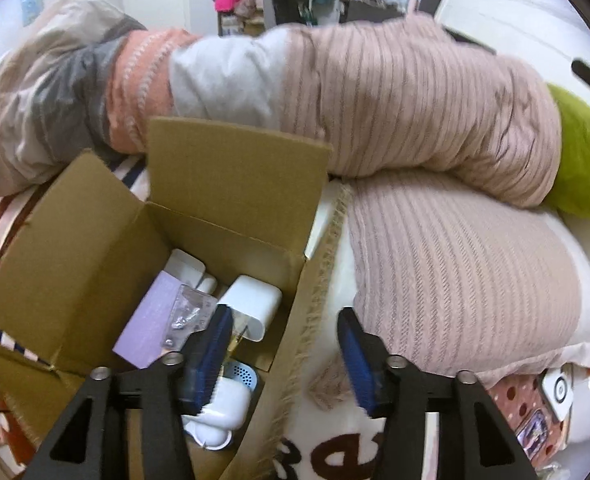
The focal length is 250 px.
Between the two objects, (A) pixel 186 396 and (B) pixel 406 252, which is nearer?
(A) pixel 186 396

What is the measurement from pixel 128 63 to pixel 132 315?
32.8cm

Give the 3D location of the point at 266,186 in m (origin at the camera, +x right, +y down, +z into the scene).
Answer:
(-0.016, -0.030, 0.141)

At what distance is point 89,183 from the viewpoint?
0.134 meters

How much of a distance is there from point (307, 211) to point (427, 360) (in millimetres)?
144

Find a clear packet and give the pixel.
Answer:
[188, 317]

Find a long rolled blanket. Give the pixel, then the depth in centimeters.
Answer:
(364,91), 20.6 centimeters

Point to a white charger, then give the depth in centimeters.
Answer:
[253, 305], 18.6 centimeters

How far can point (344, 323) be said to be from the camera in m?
0.106

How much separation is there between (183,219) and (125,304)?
0.090 metres

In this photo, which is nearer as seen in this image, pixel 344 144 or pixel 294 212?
pixel 294 212

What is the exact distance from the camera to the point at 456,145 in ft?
0.734

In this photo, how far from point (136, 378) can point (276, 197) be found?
0.115 meters

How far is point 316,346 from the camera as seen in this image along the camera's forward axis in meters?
0.224

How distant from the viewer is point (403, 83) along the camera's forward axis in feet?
0.640

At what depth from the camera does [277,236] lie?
0.514 ft

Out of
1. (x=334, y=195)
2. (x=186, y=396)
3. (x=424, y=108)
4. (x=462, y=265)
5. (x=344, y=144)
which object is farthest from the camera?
(x=334, y=195)

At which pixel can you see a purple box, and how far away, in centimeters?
[151,321], 17.5 centimeters

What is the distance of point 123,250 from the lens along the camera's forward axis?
0.533ft

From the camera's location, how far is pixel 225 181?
14.6 cm

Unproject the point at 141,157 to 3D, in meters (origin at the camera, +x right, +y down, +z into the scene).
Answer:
(-0.267, -0.148, 0.368)

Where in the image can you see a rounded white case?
(221,403)
